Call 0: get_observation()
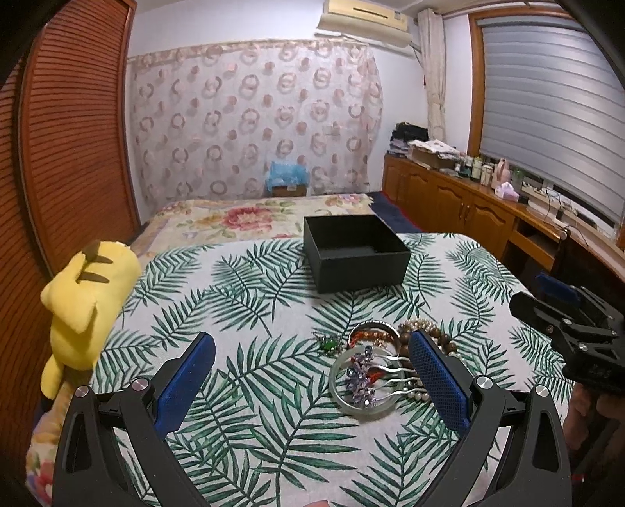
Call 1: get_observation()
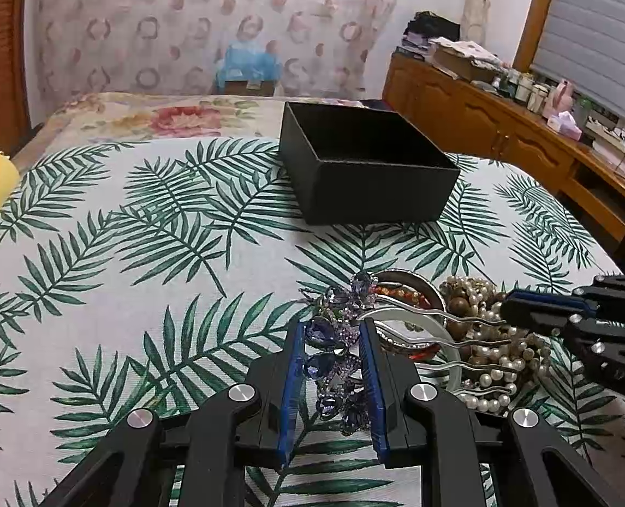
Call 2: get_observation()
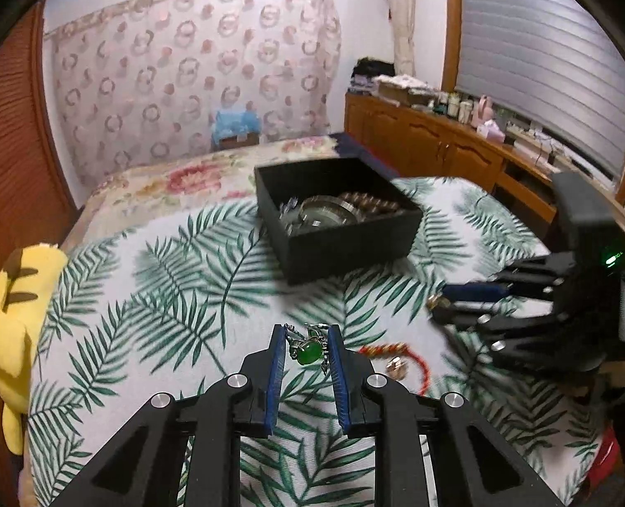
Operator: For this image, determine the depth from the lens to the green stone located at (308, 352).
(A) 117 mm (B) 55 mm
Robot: A
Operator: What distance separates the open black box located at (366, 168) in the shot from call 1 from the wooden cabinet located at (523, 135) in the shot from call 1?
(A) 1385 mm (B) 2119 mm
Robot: A
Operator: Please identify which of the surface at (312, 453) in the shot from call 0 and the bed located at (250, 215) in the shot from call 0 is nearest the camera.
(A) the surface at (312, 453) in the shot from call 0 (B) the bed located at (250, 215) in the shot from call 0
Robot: A
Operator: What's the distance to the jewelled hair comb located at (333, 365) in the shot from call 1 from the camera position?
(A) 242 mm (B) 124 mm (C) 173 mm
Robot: B
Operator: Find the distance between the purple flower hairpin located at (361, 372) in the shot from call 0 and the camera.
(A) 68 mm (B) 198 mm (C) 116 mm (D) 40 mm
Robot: B
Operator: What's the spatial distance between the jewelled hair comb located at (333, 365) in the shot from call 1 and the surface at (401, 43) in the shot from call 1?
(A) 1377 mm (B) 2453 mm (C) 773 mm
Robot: B
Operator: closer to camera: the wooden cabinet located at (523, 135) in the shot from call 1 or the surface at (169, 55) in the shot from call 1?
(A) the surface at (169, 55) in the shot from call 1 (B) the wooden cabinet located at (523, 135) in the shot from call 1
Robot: B
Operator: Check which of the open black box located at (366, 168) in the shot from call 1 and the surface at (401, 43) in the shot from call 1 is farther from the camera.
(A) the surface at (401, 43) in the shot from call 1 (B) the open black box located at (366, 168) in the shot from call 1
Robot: A
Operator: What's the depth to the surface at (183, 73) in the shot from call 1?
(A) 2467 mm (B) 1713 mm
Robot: B
